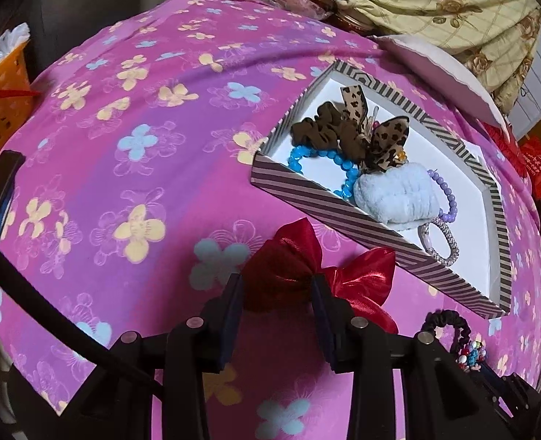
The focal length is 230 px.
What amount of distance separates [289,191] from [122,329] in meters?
0.148

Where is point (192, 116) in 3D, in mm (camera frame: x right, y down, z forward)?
(-74, -97, 189)

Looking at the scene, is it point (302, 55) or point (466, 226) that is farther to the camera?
point (302, 55)

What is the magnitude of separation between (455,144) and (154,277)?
1.293ft

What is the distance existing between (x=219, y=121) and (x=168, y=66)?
0.391 feet

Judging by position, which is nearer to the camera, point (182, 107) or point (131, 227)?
point (131, 227)

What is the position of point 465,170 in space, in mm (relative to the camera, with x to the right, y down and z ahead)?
(310, -81, 253)

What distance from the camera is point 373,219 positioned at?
13.4 centimetres

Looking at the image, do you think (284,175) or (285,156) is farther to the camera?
(285,156)

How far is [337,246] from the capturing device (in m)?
0.165

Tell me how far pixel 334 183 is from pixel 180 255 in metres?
0.134

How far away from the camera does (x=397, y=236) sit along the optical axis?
5.29 inches

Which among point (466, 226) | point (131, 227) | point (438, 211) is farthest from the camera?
point (466, 226)

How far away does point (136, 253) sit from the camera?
0.131m

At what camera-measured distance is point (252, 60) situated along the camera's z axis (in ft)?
0.774

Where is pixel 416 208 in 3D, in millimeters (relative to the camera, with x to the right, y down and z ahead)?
(119, -10, 156)

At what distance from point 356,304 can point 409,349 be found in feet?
0.214

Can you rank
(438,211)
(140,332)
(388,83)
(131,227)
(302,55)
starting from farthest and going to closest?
(388,83)
(302,55)
(438,211)
(131,227)
(140,332)

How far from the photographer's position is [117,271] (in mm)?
123

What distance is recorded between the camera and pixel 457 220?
209mm

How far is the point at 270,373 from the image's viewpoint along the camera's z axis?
0.388 feet

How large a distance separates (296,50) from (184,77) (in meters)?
0.170

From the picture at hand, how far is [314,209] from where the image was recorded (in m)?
0.159
